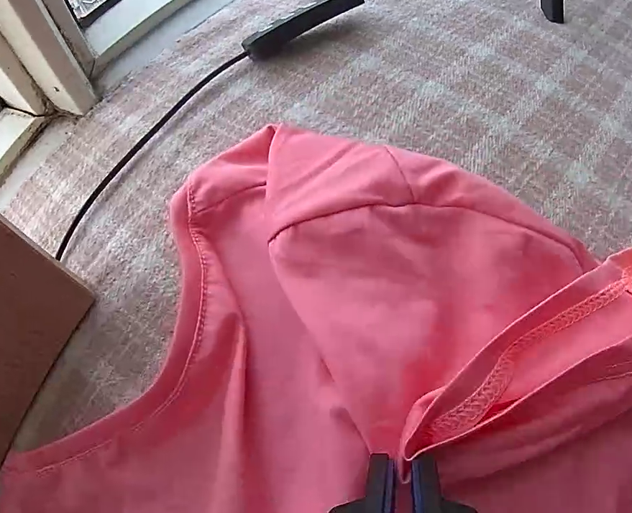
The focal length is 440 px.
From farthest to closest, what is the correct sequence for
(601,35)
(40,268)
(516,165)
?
(601,35), (516,165), (40,268)

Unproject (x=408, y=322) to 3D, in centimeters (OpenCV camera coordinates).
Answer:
(2.9, 2.1, 13.4)

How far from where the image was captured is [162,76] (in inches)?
8.98

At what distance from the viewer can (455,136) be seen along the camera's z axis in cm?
18.5

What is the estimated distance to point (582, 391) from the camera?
0.12 meters

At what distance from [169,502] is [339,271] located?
0.10m

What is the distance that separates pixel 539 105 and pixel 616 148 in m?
0.04

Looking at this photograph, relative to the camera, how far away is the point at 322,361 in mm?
139

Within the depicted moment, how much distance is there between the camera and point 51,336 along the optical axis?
157mm

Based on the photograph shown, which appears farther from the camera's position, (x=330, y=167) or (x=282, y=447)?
(x=330, y=167)

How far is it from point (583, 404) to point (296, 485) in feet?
0.31

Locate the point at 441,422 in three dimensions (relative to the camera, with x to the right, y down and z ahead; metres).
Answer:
(0.034, 0.046, 0.112)

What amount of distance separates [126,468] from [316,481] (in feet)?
0.23

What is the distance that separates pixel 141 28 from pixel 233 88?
0.362 ft

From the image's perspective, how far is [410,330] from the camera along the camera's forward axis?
5.22 inches

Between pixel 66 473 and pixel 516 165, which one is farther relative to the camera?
pixel 516 165

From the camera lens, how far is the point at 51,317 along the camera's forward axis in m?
0.15

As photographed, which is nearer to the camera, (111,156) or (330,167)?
(330,167)

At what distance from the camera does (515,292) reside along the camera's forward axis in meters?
0.14

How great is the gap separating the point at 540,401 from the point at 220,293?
0.11m

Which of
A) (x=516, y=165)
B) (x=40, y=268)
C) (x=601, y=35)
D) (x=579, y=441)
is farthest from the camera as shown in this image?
(x=601, y=35)

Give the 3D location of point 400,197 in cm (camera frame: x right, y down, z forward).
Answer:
(2.9, -2.1, 15.2)

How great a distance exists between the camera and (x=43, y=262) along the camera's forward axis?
146 mm
